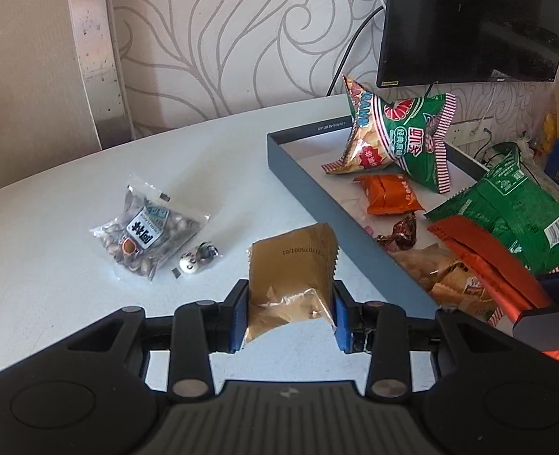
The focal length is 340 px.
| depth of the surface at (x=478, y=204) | 22.1 centimeters |
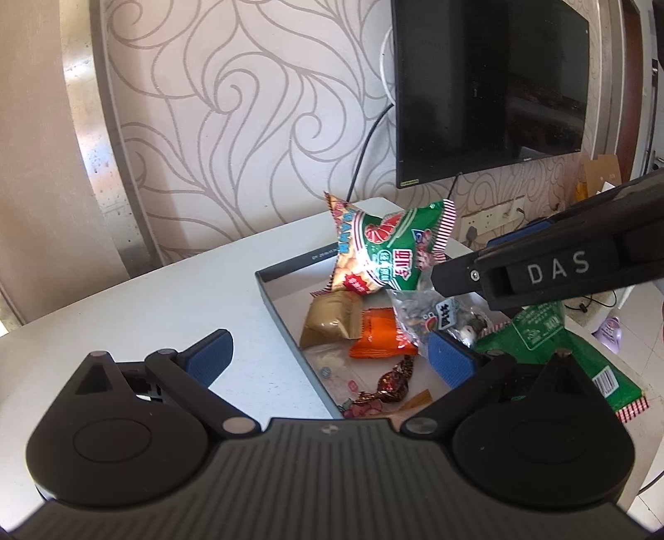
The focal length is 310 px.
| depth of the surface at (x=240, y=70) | 40.7 centimeters |
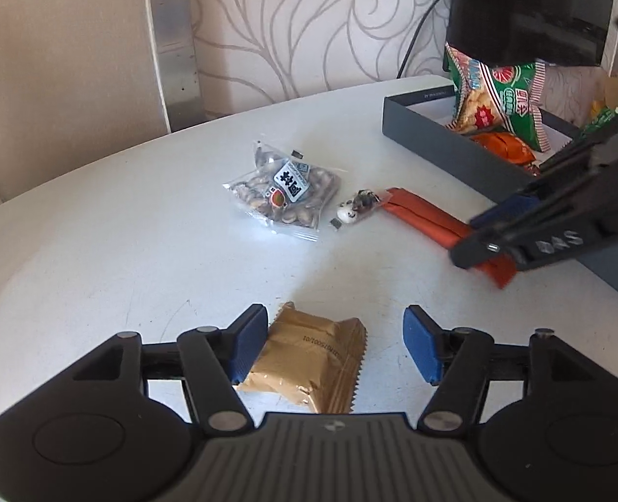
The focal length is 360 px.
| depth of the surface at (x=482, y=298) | 20.4 centimeters |
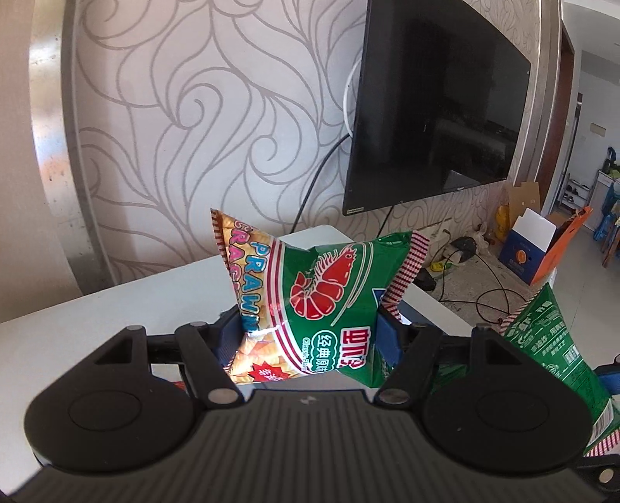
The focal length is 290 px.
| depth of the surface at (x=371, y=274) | 13.7 centimeters |
